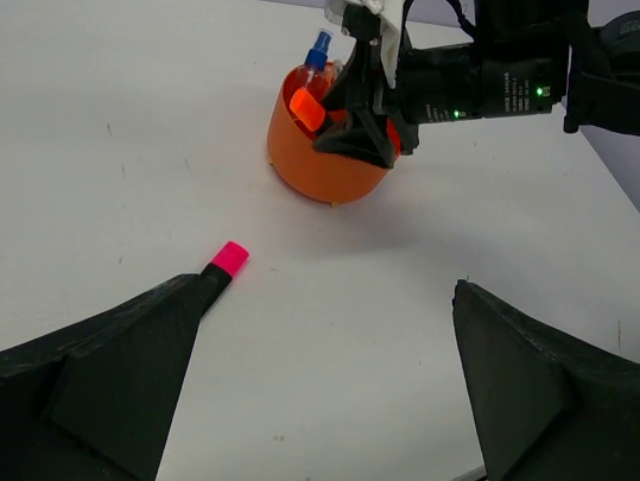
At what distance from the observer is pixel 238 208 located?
50.2 centimetres

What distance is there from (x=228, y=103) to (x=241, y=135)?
5.3 centimetres

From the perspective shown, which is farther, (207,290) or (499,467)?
(207,290)

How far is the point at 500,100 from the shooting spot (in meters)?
0.326

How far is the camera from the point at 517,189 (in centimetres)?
68.5

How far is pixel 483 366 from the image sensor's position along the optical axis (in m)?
0.114

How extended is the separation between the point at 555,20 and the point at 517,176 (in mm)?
445

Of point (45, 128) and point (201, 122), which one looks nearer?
point (45, 128)

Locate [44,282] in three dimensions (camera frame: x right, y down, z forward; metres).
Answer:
(-0.231, 0.035, 0.400)

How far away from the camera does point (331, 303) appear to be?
47.9 centimetres

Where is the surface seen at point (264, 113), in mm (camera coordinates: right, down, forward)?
(-70, -160, 590)

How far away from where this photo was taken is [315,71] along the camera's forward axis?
50.3 cm

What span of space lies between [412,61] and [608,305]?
0.485 meters

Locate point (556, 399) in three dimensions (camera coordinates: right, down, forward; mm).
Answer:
(39, 26, 74)

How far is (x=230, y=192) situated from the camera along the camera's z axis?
0.510 metres

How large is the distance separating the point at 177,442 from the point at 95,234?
7.87 inches

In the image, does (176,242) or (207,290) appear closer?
(207,290)

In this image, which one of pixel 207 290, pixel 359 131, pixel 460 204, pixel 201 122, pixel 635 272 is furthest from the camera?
pixel 635 272

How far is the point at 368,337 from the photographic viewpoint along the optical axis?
47.2cm

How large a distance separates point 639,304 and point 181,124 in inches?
26.15

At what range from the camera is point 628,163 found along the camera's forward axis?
0.812 metres

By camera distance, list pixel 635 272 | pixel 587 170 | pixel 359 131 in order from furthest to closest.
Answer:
1. pixel 587 170
2. pixel 635 272
3. pixel 359 131

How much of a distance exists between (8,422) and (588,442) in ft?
0.273
